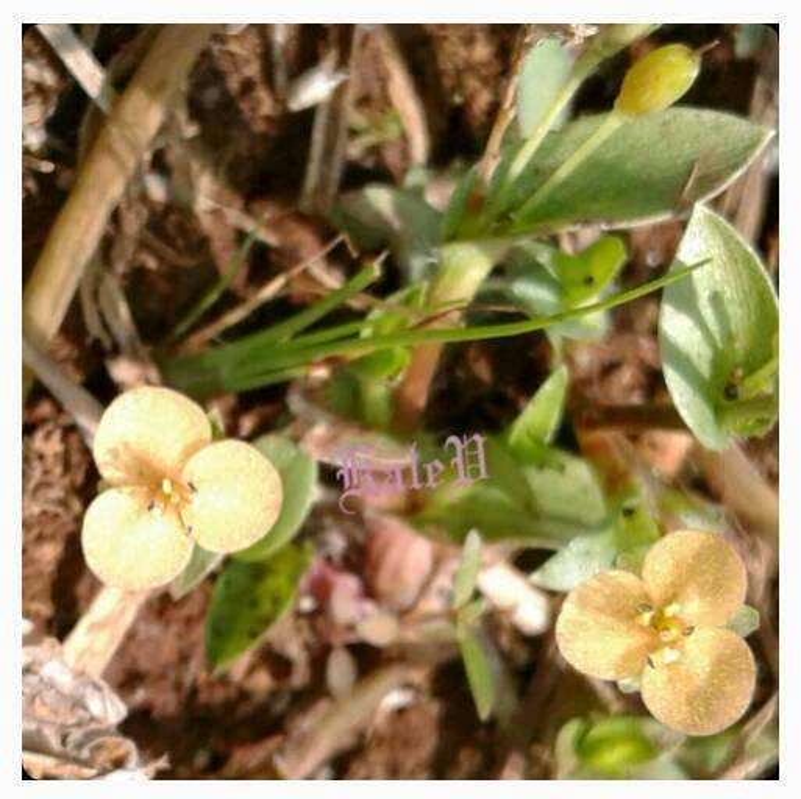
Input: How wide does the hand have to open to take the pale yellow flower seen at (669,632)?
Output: Approx. 0.5 inches.
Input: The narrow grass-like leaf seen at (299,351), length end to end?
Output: Approx. 1.5 inches.
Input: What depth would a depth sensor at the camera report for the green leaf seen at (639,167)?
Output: Approx. 5.0 inches.
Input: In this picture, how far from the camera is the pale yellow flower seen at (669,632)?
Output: Approx. 4.7 inches.
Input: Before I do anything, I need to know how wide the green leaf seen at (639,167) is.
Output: Approx. 0.3 inches.
